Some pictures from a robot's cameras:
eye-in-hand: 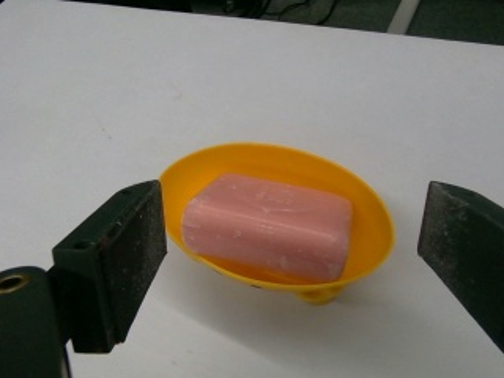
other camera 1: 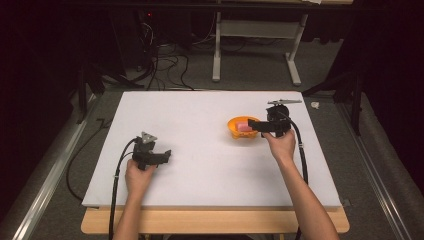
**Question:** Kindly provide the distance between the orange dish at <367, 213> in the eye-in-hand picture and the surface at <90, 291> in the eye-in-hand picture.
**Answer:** approximately 13.6 centimetres

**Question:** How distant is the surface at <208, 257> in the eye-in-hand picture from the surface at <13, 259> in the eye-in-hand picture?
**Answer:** approximately 18.0 centimetres

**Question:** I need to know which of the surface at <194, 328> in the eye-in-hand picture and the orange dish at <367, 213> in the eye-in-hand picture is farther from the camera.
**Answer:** the surface at <194, 328> in the eye-in-hand picture

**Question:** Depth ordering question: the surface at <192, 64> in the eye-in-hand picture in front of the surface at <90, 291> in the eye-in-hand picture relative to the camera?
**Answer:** no

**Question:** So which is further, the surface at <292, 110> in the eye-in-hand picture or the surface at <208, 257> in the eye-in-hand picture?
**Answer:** the surface at <292, 110> in the eye-in-hand picture

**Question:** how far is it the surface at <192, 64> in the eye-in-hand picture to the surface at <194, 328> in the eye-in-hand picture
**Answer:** approximately 24.9 centimetres

